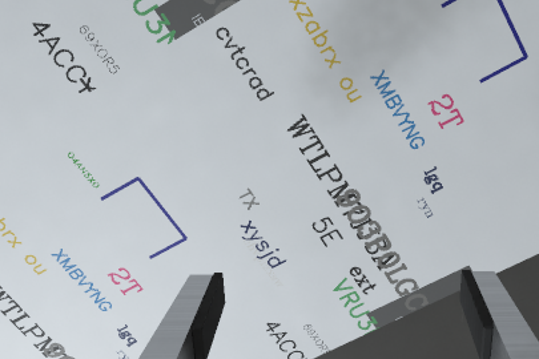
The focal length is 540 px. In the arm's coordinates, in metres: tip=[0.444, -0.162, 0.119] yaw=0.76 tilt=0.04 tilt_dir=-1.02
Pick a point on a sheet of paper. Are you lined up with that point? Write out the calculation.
Sheet of paper: pixel (302, 64)
Where the gripper would land: (343, 214)
Error right in the image ≈ -0.012 m
Error up in the image ≈ 0.053 m
Image right, in the arm's axes = (cos(yaw), sin(yaw)) = (cos(0.76), sin(0.76)) = (0.725, 0.689)
Image up, in the arm's axes = (-sin(yaw), cos(yaw)) = (-0.689, 0.725)
Move = error right × image right + error up × image up = -0.012 × (0.725, 0.689) + 0.053 × (-0.689, 0.725) = (-0.045, 0.030) m
New position = tip + move = (0.444, -0.162) + (-0.045, 0.030) = (0.399, -0.132) m
Distance to move = √((-0.045)² + 0.030²) = 0.054 m
Lined up (within 0.02 m)? 0.054 ≥ 0.02, so no
